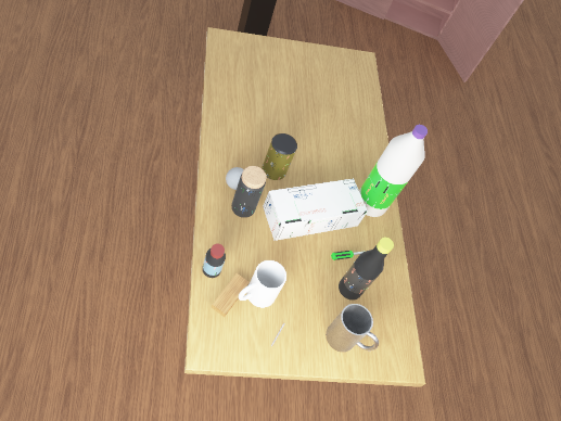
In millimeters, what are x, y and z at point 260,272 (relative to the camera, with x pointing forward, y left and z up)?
(1354, 45, -141)

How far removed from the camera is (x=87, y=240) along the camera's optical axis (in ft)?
6.803

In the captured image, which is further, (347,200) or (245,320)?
(347,200)

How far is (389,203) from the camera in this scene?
1.516 meters

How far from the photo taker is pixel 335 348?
1.345 metres

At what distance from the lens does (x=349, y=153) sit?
1.658 meters

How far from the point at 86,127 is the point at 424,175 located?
1427mm

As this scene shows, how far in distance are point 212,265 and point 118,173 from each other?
42.15 inches

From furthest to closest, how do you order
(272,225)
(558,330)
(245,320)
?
(558,330) → (272,225) → (245,320)

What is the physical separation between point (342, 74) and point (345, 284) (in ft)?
2.374

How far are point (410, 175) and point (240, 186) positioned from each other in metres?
0.401

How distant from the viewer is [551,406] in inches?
85.47

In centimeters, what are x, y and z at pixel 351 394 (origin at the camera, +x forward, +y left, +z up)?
(201.8, -23.4, -61.1)

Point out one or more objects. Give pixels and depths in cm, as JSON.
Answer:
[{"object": "block", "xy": [229, 295], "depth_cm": 133.7}, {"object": "box", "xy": [314, 208], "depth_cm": 144.1}, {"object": "bottle", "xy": [214, 260], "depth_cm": 130.5}]

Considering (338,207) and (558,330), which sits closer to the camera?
(338,207)

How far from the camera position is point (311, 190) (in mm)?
1468

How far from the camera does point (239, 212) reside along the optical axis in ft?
4.749

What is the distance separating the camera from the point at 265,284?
1.388m
